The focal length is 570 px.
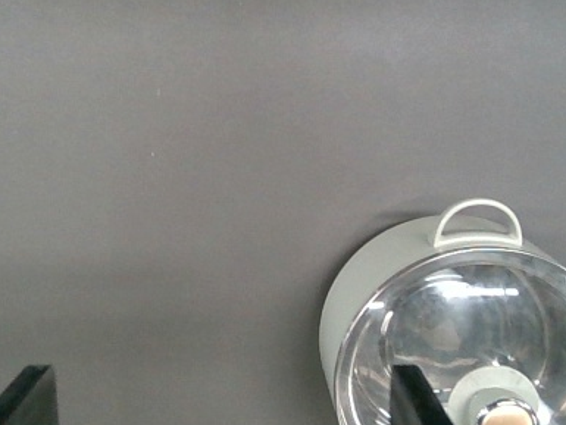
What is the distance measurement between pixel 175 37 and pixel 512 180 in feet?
1.206

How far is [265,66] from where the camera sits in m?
0.558

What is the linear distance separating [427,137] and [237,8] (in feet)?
0.749

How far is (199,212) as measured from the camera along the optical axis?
58.3 cm

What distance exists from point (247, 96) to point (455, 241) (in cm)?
24.1

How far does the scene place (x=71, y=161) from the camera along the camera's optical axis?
0.569 m

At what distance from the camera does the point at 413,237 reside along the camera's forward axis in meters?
0.516

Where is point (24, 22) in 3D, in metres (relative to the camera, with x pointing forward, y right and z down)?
(0.541, -0.257, -0.189)

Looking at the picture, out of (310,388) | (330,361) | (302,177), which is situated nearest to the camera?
(330,361)

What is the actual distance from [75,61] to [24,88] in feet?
0.198

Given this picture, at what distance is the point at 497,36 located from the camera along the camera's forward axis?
560 millimetres

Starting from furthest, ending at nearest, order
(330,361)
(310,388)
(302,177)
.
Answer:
1. (310,388)
2. (302,177)
3. (330,361)

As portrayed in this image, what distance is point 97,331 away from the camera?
0.604 metres

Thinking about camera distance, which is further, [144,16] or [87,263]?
[87,263]

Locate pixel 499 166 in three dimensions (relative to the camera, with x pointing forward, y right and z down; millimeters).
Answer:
(585, 218, -47)

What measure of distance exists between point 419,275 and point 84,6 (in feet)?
1.326

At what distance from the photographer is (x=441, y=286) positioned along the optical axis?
585 mm

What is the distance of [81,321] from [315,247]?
261 mm

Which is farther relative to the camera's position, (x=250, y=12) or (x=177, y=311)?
(x=177, y=311)

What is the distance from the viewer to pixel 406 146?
578 millimetres

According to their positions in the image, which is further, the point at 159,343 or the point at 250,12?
the point at 159,343

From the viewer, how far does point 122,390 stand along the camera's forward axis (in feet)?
2.025

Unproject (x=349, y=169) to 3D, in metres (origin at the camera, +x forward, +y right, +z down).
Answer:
(0.581, 0.066, -0.044)
